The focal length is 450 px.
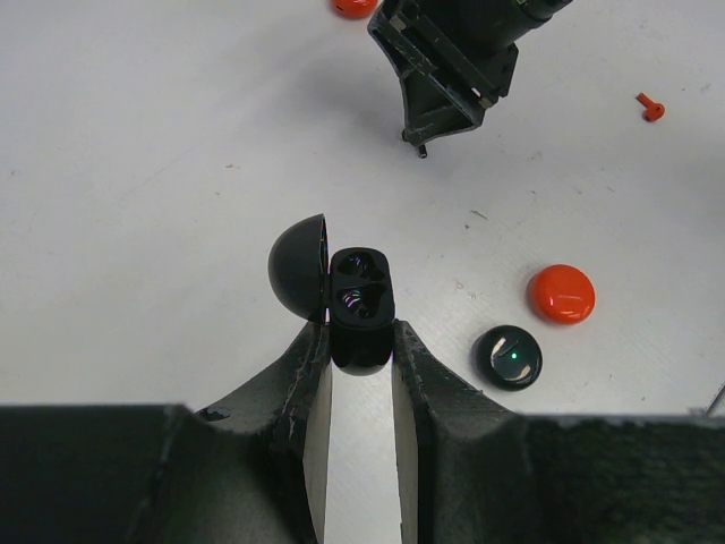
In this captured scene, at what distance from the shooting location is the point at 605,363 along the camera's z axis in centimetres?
34.6

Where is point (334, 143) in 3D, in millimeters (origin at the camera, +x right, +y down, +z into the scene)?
(-25, -118, 392)

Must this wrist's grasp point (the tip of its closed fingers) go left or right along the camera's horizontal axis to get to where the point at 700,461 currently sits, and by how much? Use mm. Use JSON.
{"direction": "right", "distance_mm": 24}

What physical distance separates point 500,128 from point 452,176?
0.237 feet

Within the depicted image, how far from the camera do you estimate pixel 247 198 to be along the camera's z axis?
0.37 metres

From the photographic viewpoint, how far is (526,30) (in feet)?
0.86

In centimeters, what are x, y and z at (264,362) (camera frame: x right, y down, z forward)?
(-7.3, 6.3, 32.7)

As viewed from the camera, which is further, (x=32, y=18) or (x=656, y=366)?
(x=32, y=18)

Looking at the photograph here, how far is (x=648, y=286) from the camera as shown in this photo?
1.214 feet

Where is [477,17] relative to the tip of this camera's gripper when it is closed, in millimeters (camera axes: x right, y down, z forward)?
(67, -169, 107)

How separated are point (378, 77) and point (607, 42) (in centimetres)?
24.8

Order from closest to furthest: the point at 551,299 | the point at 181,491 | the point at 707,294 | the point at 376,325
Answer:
the point at 181,491 < the point at 376,325 < the point at 551,299 < the point at 707,294

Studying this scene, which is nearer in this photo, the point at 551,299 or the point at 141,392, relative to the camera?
the point at 141,392

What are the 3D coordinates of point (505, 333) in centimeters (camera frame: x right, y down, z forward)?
(10.6, 4.2, 32.8)

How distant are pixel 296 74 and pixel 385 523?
1.255 feet

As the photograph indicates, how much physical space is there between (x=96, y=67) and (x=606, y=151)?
477mm

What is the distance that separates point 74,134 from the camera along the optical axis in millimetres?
377

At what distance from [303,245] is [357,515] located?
238 millimetres

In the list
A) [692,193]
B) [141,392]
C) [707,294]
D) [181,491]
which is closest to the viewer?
[181,491]

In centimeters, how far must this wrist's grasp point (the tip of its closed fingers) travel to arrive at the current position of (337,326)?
2.1

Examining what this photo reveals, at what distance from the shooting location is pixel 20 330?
1.056ft

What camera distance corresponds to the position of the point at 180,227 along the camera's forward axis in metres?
0.36

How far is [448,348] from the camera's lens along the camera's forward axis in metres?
0.34

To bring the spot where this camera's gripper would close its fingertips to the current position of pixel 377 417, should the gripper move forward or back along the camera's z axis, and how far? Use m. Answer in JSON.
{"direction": "forward", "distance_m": 0.171}

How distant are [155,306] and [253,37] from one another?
0.895 feet

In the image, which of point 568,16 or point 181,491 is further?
point 568,16

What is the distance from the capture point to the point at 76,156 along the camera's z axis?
37.0 centimetres
